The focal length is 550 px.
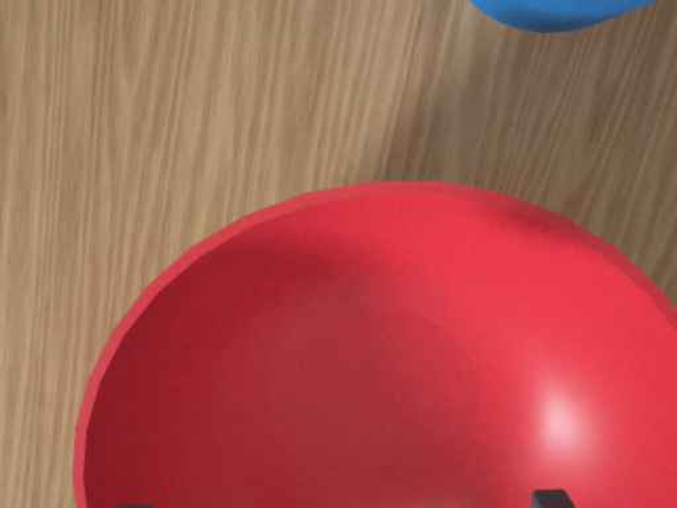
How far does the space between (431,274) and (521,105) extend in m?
0.063

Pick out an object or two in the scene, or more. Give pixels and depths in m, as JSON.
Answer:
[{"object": "bowl", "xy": [388, 363], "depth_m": 0.200}]

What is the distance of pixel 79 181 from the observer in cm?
19.0

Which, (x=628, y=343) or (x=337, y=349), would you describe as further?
(x=337, y=349)

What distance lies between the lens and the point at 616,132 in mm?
183

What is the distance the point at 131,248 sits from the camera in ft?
0.642

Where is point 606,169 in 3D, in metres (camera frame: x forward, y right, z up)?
(0.186, 0.090, 0.028)

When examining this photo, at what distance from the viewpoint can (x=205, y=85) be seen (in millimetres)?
182

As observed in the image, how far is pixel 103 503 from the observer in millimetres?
158

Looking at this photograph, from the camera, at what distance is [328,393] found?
0.668 feet

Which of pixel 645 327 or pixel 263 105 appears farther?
pixel 263 105

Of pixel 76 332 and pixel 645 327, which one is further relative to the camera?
pixel 76 332

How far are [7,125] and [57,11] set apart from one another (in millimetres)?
42

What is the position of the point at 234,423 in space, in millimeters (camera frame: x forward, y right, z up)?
(199, -37, -61)

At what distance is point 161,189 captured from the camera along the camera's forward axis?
19.1 centimetres

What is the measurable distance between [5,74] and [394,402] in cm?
17.5

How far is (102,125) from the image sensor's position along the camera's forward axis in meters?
0.186

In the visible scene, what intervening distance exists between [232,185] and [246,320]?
0.046 m
